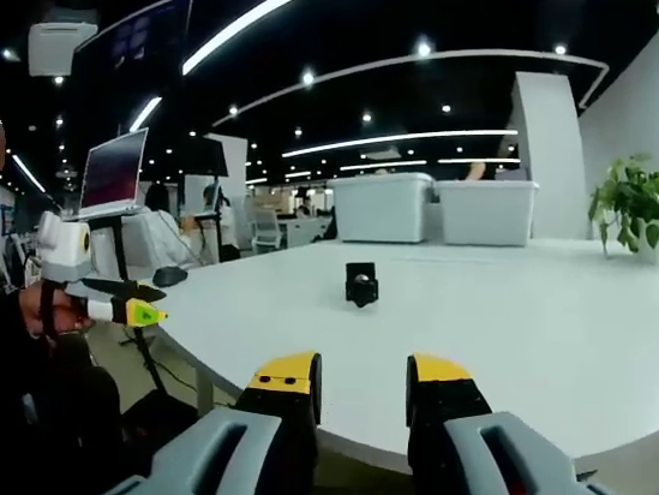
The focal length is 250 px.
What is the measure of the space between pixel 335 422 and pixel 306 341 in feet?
0.412

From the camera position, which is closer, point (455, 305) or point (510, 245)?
point (455, 305)

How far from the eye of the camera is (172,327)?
27.9cm

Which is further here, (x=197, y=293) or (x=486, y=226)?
(x=486, y=226)

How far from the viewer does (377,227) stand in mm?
1020

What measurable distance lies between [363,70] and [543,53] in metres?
2.340

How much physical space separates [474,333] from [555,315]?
13.1cm

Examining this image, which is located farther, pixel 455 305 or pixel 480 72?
pixel 480 72

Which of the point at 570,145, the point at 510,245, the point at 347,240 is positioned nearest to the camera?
the point at 510,245

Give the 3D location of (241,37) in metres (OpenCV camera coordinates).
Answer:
(-1.118, -2.353, 2.036)

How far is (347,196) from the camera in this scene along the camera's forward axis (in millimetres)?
1046

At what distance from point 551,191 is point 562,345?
2904 millimetres

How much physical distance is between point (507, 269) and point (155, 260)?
150.7 cm

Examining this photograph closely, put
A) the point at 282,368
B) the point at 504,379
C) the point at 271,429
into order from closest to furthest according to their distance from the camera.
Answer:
the point at 271,429, the point at 282,368, the point at 504,379

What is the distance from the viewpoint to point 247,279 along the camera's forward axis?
21.02 inches

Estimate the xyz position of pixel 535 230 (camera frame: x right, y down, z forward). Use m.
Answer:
(2.251, -0.161, 2.098)

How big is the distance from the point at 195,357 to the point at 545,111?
347.6 cm

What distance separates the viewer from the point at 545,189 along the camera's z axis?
6.473ft

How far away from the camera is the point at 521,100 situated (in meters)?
1.962

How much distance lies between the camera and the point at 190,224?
1560 mm

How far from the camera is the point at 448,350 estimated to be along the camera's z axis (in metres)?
0.216

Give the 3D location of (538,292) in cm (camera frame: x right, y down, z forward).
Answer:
(34.2, 8.2, 31.0)

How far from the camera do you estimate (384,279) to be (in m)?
0.494
